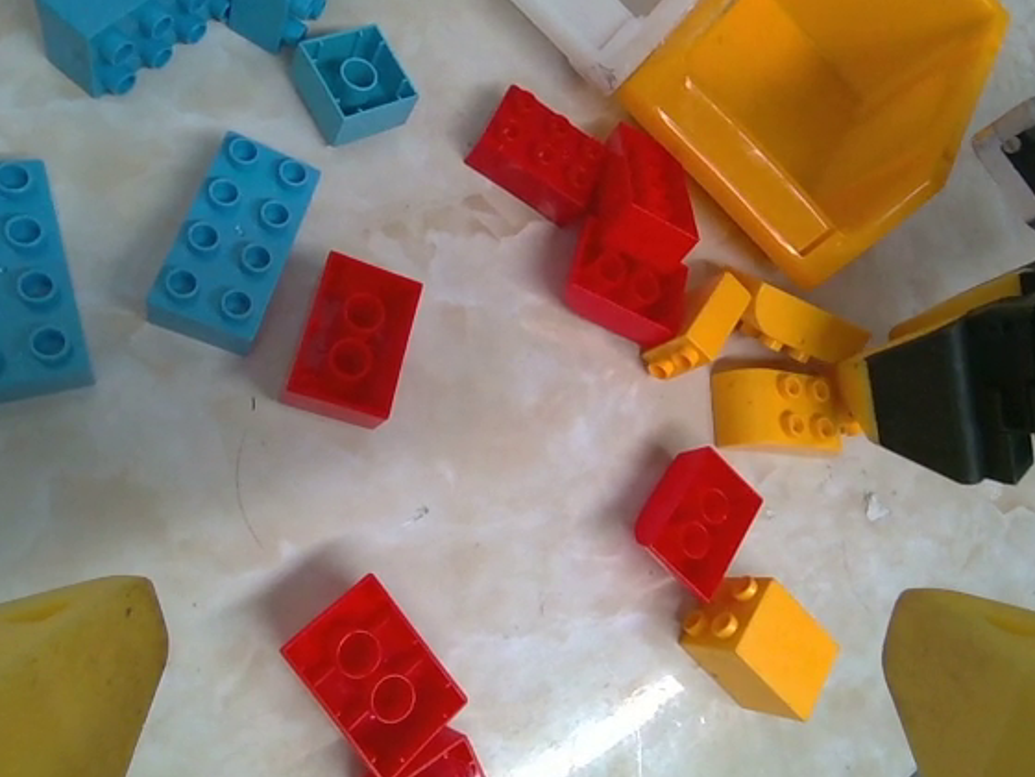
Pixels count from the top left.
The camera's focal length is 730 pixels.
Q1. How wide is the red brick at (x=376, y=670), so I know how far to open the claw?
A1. The red brick at (x=376, y=670) has a width of 3.2 centimetres.

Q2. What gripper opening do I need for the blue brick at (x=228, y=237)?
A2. The breadth of the blue brick at (x=228, y=237) is about 3.0 centimetres.

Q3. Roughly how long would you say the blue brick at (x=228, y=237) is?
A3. Physically, the blue brick at (x=228, y=237) is about 6.6 centimetres in length.

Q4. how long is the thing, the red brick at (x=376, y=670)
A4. In the real world, the longest dimension of the red brick at (x=376, y=670) is about 4.7 centimetres.

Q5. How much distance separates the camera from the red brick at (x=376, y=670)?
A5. The red brick at (x=376, y=670) lies at roughly 20.5 centimetres from the camera.

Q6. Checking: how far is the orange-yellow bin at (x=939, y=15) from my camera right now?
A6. The depth of the orange-yellow bin at (x=939, y=15) is 36.2 centimetres.

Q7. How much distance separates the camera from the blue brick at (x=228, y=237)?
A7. The estimated depth of the blue brick at (x=228, y=237) from the camera is 22.3 centimetres.

